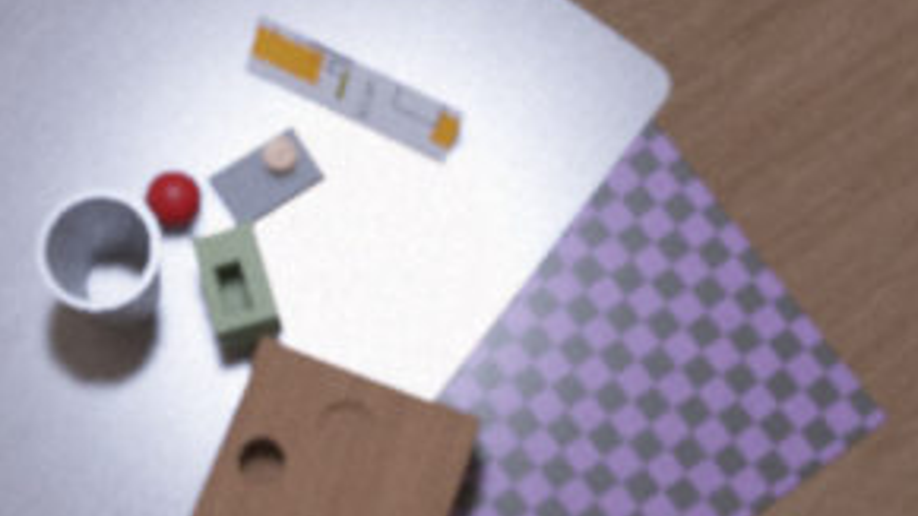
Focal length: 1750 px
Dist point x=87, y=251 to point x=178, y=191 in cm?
Approx. 7.0 centimetres.
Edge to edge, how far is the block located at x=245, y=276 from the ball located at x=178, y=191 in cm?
Approx. 1.9 centimetres.
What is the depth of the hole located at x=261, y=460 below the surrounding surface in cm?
Approx. 2.9 centimetres.
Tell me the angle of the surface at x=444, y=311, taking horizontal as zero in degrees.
Approx. 0°.
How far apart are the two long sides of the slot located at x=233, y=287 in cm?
Approx. 1.8 centimetres.
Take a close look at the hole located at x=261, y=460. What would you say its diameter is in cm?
Approx. 2.8 centimetres.
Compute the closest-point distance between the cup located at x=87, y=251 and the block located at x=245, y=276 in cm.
Approx. 2.0 centimetres.
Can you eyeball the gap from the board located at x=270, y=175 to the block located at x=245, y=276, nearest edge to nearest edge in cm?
Approx. 0.9 centimetres.
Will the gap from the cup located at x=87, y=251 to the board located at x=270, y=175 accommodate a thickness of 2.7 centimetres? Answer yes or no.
Yes.
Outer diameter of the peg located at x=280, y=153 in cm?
Approx. 2.1 centimetres.
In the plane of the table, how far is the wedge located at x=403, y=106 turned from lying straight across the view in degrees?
Approx. 26°.
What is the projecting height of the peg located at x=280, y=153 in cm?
Approx. 1.5 centimetres.
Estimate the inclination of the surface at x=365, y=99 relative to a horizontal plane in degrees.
Approx. 55°.
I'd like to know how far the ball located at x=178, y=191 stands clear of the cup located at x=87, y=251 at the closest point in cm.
Approx. 1.6 centimetres.
